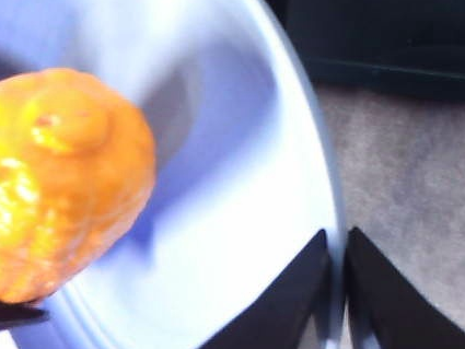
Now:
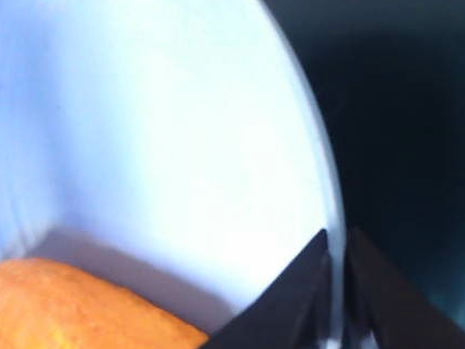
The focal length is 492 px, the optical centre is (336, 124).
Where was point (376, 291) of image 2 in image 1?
on the gripper
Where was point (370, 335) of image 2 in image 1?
on the gripper
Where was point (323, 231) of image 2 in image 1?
on the gripper
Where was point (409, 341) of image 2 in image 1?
on the gripper
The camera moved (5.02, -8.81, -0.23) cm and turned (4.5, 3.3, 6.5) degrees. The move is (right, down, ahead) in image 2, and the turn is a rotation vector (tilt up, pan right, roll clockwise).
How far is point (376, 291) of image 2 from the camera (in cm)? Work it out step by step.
In image 1: it moves with the camera, so can't triangulate
Depth by eye ≈ 8.8 cm
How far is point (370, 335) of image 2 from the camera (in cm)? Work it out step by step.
In image 1: it moves with the camera, so can't triangulate
Depth by eye ≈ 8.3 cm
